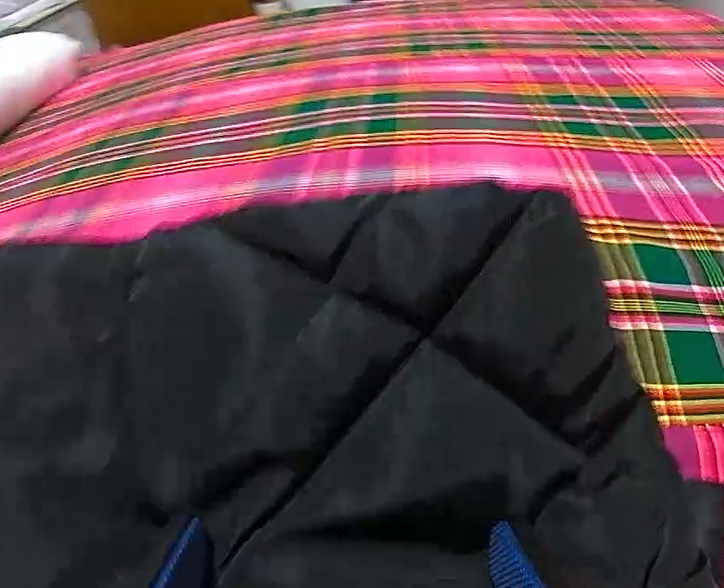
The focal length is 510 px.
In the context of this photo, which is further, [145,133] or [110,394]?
[145,133]

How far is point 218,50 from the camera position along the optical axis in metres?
0.808

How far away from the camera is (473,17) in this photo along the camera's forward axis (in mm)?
764

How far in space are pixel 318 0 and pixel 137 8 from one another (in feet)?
2.565

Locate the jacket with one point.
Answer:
(226, 377)

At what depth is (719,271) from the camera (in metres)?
0.276

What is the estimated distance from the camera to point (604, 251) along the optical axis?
0.302 m

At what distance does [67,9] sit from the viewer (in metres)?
1.241

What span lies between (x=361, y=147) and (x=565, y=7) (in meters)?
0.655

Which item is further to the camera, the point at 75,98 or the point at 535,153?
the point at 75,98

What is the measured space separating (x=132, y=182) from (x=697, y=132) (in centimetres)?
55.0

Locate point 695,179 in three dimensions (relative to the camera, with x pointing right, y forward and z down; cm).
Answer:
(27.2, 35.4, -10.8)

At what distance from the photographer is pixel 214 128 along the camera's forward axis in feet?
1.733

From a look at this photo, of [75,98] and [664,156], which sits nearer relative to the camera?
[664,156]

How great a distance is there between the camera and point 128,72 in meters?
0.850

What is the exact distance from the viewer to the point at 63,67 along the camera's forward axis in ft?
2.814

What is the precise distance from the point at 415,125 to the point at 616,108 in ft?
0.701

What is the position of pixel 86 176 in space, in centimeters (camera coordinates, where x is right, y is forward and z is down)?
(-29.9, 50.1, -14.3)
